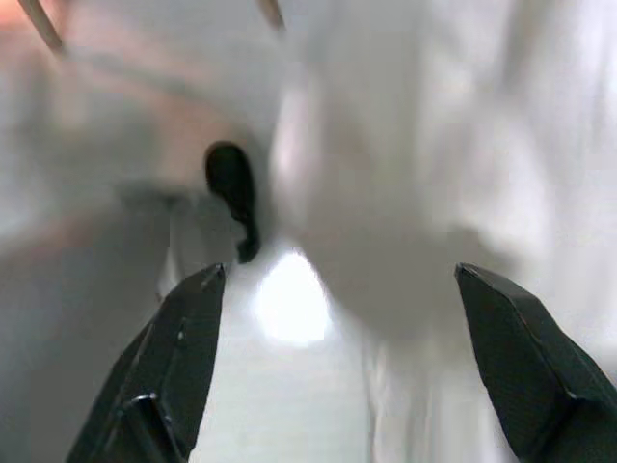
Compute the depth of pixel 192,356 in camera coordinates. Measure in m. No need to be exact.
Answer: 0.08 meters
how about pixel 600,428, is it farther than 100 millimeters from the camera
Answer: No
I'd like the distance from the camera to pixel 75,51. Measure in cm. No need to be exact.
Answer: 61 centimeters
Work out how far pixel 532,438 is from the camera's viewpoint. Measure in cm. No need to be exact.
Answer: 8 centimeters
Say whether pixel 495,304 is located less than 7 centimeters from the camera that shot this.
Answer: No
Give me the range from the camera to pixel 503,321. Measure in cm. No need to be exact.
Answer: 9 centimeters
